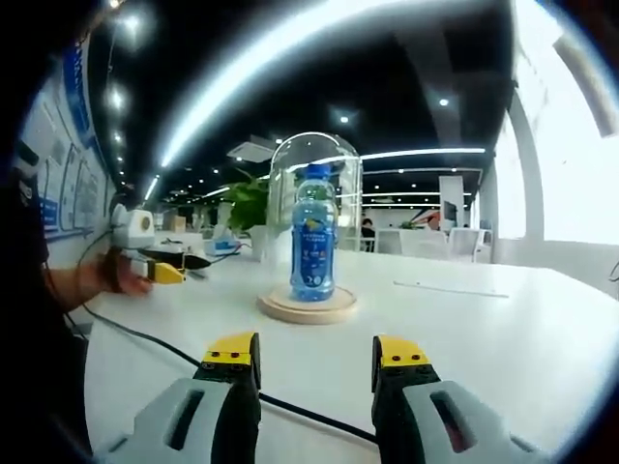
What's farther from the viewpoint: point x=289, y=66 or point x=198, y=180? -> Point x=198, y=180.
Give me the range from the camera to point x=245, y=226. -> Approximately 63.7 cm.
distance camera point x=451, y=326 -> Approximately 22.0 cm.
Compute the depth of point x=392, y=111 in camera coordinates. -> Approximately 255.2 cm.
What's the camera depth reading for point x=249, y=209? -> Approximately 59.0 cm.
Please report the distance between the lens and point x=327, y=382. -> Approximately 13.6 cm.
